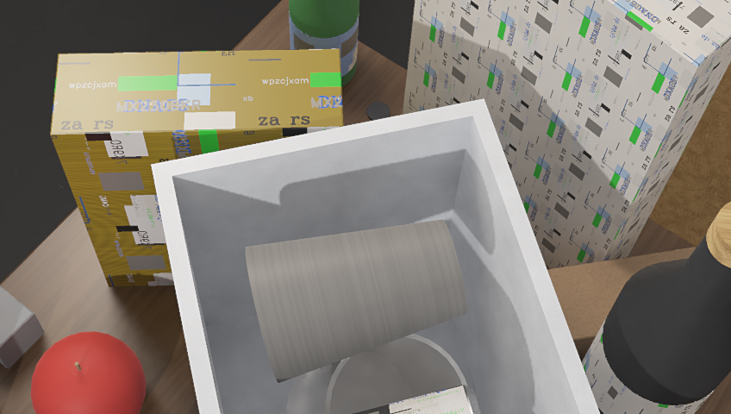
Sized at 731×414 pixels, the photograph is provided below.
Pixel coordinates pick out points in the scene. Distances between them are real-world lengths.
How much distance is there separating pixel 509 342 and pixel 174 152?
236 millimetres

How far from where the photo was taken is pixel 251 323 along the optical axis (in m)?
0.84

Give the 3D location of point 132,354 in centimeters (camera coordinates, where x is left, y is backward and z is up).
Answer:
(15.9, -77.7, -10.0)

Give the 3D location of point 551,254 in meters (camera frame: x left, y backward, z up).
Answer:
(-0.140, -0.858, -0.036)

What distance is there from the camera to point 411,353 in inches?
28.34

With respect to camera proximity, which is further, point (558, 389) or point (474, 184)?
point (474, 184)

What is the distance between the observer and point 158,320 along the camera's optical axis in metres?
0.84

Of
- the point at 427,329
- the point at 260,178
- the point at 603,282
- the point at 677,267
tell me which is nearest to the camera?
the point at 677,267

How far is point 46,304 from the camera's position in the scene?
0.85m

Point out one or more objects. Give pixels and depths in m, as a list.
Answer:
- mug (376,378): 0.763 m
- coin (377,111): 0.937 m

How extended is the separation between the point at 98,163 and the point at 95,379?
0.15 metres

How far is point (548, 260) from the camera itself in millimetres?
866

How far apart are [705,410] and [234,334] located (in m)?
0.35

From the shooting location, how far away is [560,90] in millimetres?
712

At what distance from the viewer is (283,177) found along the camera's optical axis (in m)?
0.68

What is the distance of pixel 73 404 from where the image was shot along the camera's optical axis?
0.74 meters

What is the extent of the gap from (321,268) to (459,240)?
18.3 cm

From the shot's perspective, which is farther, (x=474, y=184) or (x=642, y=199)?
(x=642, y=199)
